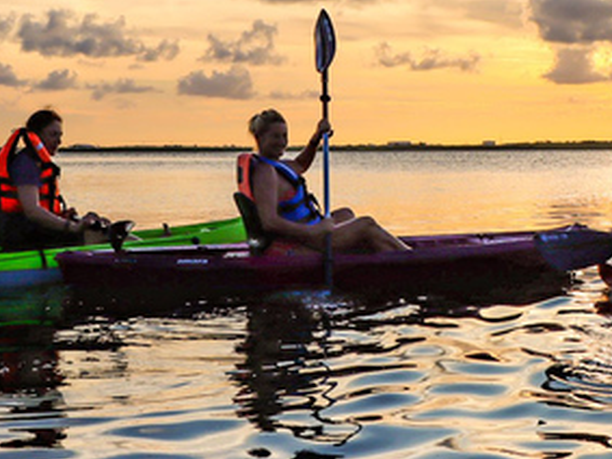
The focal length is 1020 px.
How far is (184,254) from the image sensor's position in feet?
37.1

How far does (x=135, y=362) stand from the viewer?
7941 millimetres

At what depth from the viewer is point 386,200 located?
2948cm

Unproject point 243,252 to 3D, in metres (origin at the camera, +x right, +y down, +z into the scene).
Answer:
(-0.71, 0.24, 11.68)

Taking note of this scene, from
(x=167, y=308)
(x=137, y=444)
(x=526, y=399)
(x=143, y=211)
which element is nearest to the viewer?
(x=137, y=444)

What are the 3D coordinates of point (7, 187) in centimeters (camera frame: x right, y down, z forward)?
(-362, -52, 1237)

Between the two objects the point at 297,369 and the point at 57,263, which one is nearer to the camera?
the point at 297,369

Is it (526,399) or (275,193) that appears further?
(275,193)

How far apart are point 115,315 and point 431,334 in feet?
10.9

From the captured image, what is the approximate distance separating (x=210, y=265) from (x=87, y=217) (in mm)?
2463

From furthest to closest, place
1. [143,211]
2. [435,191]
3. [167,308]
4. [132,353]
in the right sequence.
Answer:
[435,191]
[143,211]
[167,308]
[132,353]

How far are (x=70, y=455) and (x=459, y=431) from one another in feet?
6.90

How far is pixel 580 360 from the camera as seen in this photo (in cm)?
786

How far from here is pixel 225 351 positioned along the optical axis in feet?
27.4

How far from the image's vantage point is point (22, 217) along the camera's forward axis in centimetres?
1232

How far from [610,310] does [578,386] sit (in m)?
3.58

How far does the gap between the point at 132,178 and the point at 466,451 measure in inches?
1751

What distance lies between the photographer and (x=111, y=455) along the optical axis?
212 inches

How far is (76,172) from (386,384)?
60998 millimetres

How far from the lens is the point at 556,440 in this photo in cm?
565

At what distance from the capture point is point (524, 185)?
126ft

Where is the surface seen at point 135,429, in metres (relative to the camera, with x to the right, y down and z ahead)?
(-0.96, 1.10, 5.88)

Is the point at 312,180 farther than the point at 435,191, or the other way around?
the point at 312,180
